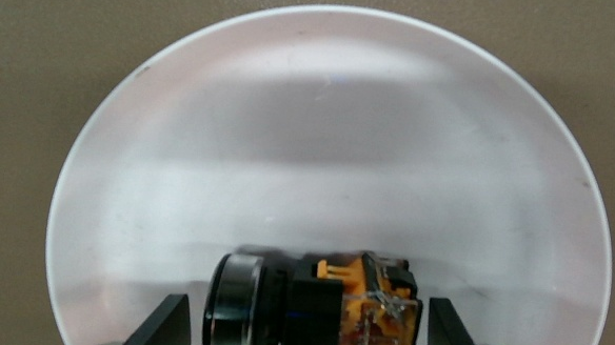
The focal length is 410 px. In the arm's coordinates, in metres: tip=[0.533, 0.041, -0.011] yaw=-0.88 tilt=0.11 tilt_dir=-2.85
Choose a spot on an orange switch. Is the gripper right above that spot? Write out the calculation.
Orange switch: pixel (316, 326)
Spot straight below the gripper: (312, 307)
Error right in the picture ≈ 0.006 m
Error up in the picture ≈ 0.016 m (measured parallel to the ground, though from here the point appears below the landing spot)
Picture right, in the arm's axes = (cos(yaw), sin(yaw)) = (cos(-0.88), sin(-0.88)) = (0.637, -0.771)
Picture up, in the arm's axes = (-sin(yaw), cos(yaw)) = (0.771, 0.637)
Move = error right × picture right + error up × picture up = 0.006 × (0.637, -0.771) + 0.016 × (0.771, 0.637) = (0.016, 0.006) m
Goal = tip + move = (0.533, 0.041) + (0.016, 0.006) = (0.549, 0.047) m
Length of the move = √(0.016² + 0.006²) = 0.017 m
Lined up (within 0.02 m)? 0.017 < 0.02, so yes
